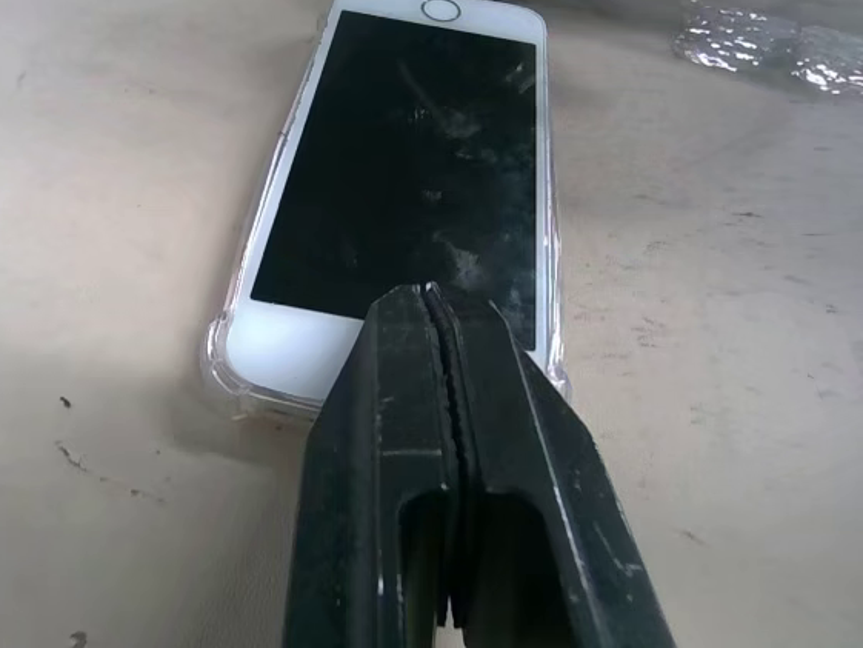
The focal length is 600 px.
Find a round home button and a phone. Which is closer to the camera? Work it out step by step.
Round home button: at (443, 10), depth: about 15.9 cm
Phone: at (409, 177), depth: about 12.6 cm
Depths: 12.6 < 15.9
Closer to the camera: phone
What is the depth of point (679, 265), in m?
0.126
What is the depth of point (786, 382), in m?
0.110
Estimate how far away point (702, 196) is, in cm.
14.1
